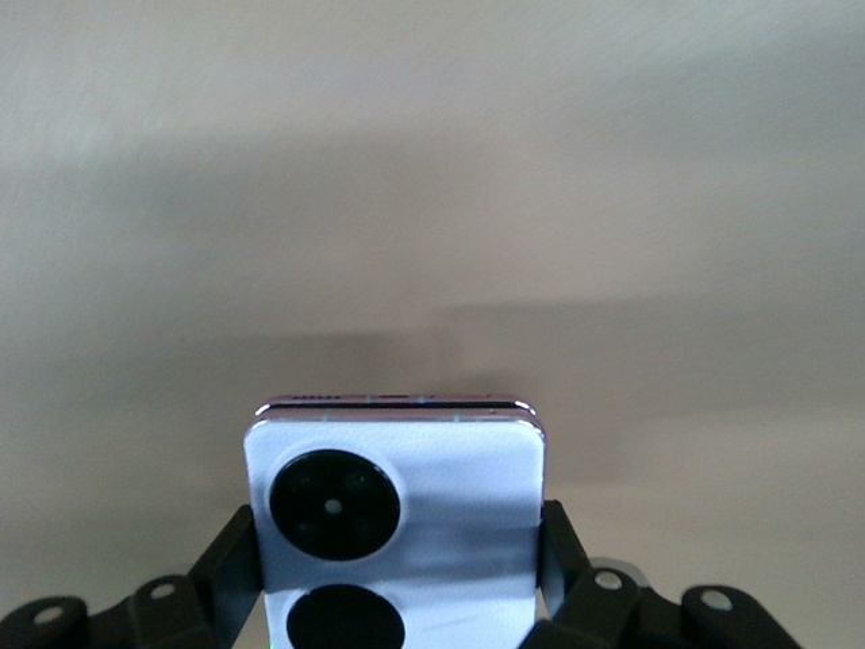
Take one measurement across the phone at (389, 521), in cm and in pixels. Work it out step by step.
Real size ~ 7.3 cm
Opposite edges: (256, 521), (539, 521)
Size in pixels = 539 - 256 = 283 px
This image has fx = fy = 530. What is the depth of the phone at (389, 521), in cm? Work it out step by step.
Depth = focal length * real size / size in pixels = 530 * 7.3 / 283 = 13.7 cm
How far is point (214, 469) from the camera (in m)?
0.243
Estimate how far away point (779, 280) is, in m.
0.199
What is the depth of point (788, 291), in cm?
20.1
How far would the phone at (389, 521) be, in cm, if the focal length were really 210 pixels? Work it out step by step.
Depth = focal length * real size / size in pixels = 210 * 7.3 / 283 = 5.4 cm
